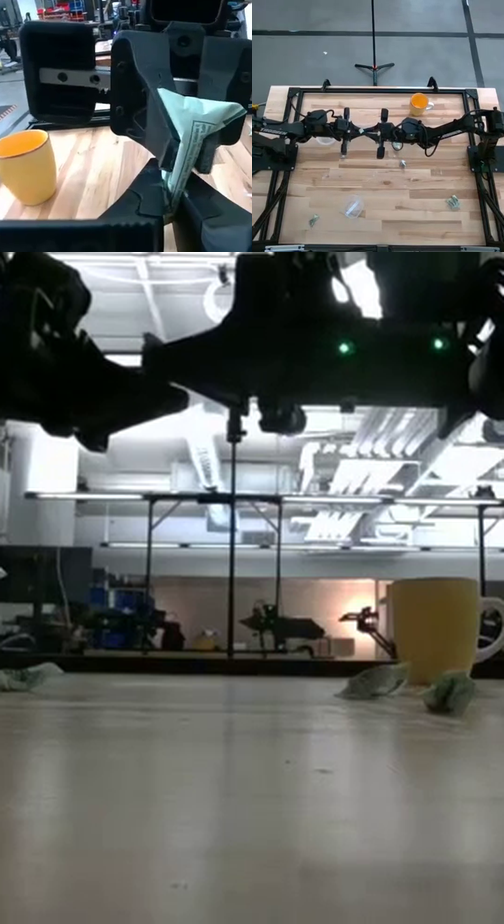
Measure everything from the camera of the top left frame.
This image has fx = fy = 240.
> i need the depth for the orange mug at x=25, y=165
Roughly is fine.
Close to 36 centimetres.
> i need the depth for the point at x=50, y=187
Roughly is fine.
Close to 40 centimetres.
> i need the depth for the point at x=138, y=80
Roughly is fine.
Close to 13 centimetres.
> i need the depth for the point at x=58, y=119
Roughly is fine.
Close to 16 centimetres.
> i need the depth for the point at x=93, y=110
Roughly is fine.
Close to 16 centimetres.
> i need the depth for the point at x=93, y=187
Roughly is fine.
Close to 42 centimetres.
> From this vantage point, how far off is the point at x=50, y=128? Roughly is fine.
Its depth is about 66 centimetres.
